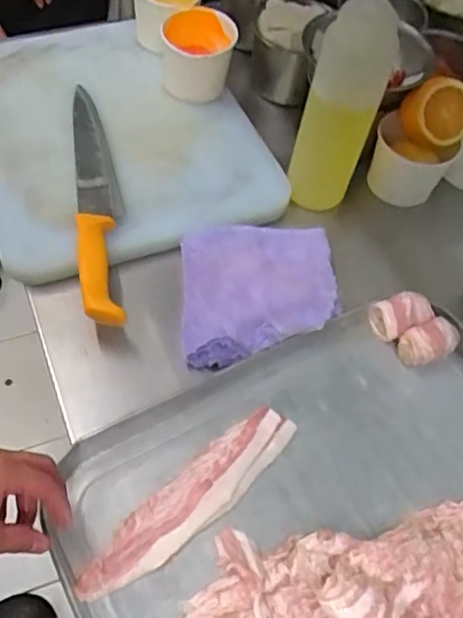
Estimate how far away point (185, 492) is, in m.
0.536
